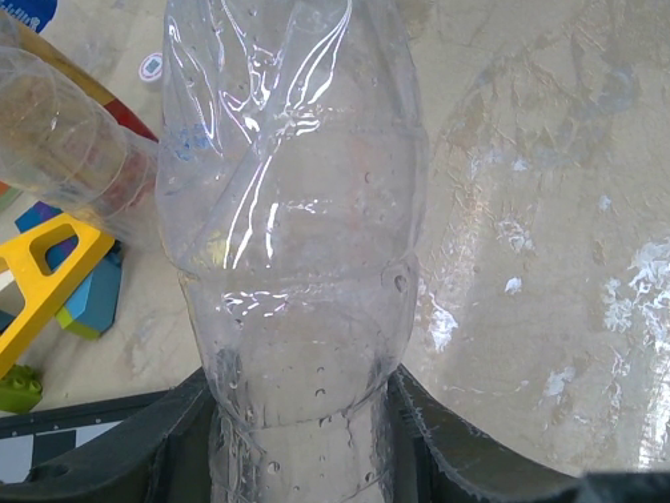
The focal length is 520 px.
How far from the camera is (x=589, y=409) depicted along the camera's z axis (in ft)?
0.872

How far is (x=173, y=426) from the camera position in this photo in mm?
91

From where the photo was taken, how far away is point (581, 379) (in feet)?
0.891

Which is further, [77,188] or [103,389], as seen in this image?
[103,389]

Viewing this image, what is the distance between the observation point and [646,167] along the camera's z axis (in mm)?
298

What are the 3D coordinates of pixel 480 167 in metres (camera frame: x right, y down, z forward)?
(0.092, -0.053, 0.331)

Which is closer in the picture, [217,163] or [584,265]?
[217,163]

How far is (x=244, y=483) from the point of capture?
9.2cm

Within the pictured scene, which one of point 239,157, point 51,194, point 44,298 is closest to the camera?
point 239,157

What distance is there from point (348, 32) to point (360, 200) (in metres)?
0.026

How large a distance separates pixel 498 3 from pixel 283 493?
37.2cm

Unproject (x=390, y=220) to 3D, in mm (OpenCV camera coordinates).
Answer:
(9, -5, 88)

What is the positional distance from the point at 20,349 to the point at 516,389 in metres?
0.317

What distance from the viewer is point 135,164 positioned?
12.15 inches

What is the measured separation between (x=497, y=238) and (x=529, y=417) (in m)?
0.104

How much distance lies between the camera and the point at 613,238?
29.1 cm

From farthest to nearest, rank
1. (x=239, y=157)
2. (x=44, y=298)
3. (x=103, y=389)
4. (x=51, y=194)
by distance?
(x=103, y=389) > (x=44, y=298) > (x=51, y=194) > (x=239, y=157)

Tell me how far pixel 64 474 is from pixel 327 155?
0.194 feet

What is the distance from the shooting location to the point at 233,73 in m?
0.083

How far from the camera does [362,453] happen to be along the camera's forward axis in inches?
3.68

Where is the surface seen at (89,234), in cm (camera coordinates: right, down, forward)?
(-16.9, -1.1, 35.8)

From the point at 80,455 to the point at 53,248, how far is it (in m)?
0.344
